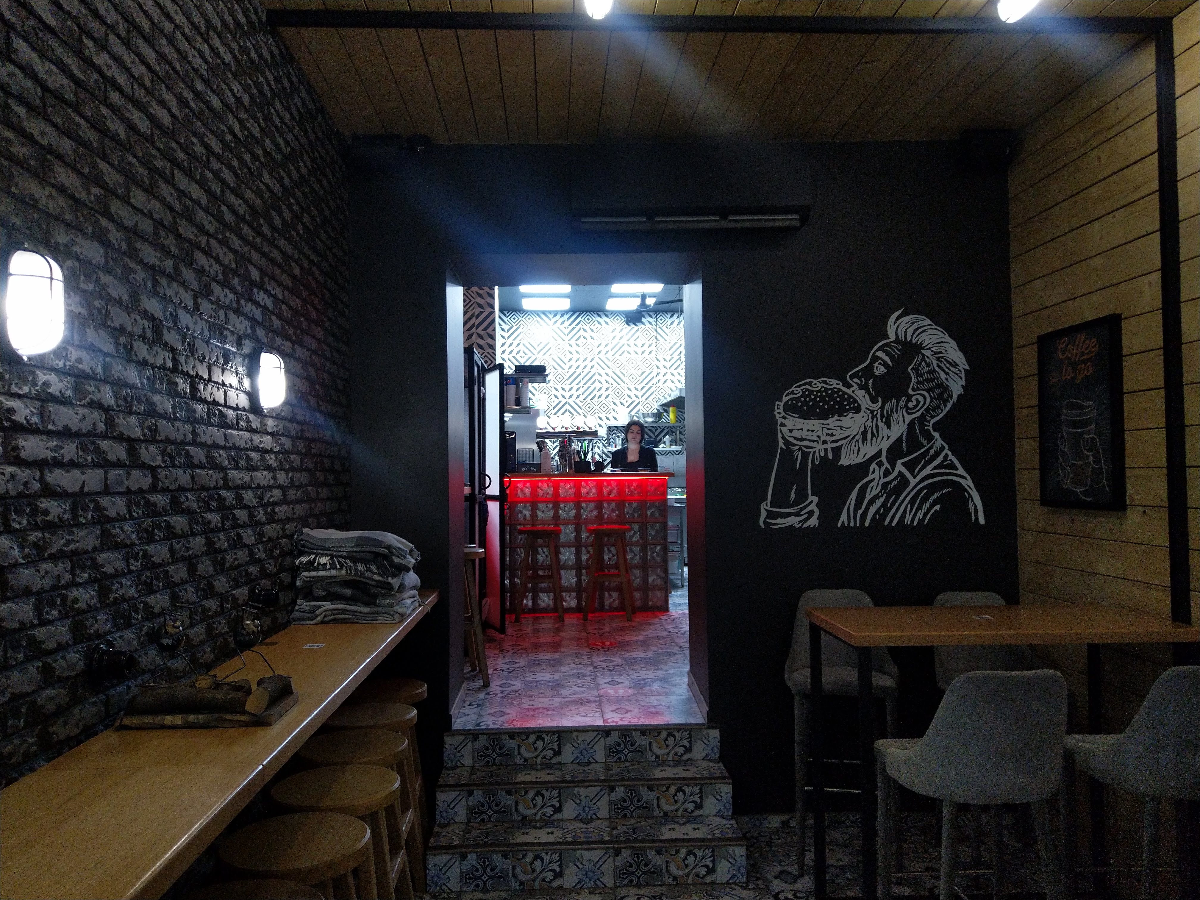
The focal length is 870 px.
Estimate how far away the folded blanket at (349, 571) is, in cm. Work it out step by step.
Edges: (296, 565), (403, 571)
True span ≈ 39.2 cm
Span in pixels = √((403 - 296)² + (571 - 565)²) = 107 px
Depth = focal length × true span / span in pixels = 870 × 39.2 / 107 = 318.7 cm
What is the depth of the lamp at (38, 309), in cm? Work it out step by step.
Edges: (31, 251), (31, 355)
True span ≈ 17.6 cm
Span in pixels = 355 - 251 = 104 px
Depth = focal length × true span / span in pixels = 870 × 17.6 / 104 = 147.2 cm
